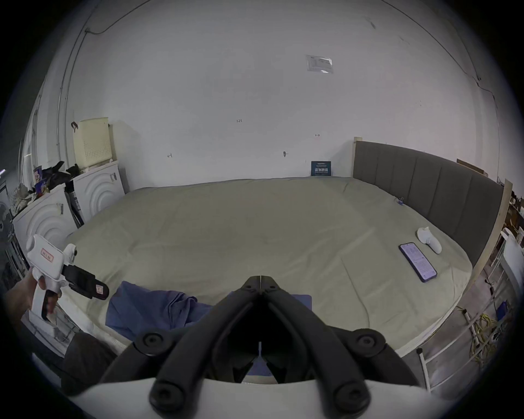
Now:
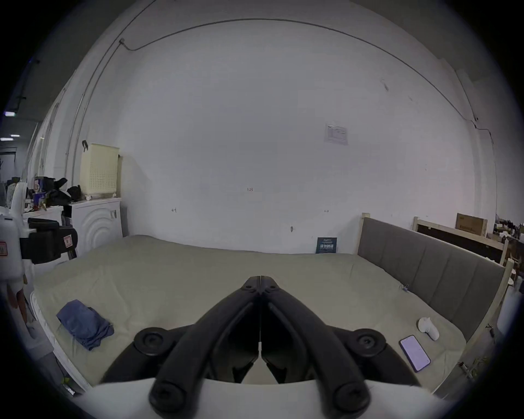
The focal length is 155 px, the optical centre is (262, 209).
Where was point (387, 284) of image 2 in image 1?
[382, 198]
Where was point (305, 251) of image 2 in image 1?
[300, 174]
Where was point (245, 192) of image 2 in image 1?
[235, 124]
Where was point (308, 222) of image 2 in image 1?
[300, 146]
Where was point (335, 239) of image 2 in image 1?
[329, 163]
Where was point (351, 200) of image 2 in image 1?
[342, 125]
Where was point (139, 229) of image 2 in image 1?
[138, 183]
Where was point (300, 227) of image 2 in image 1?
[292, 152]
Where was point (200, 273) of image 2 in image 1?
[199, 199]
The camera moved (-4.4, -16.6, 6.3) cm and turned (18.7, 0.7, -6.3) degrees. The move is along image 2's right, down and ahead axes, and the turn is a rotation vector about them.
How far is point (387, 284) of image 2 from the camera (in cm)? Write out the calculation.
In image 1: (382, 198)
Lens distortion: too large to triangulate
Depth by eye ≈ 56.4 cm
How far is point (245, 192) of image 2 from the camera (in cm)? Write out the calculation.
In image 1: (235, 124)
Lens distortion: too large to triangulate
Depth by eye ≈ 113.9 cm
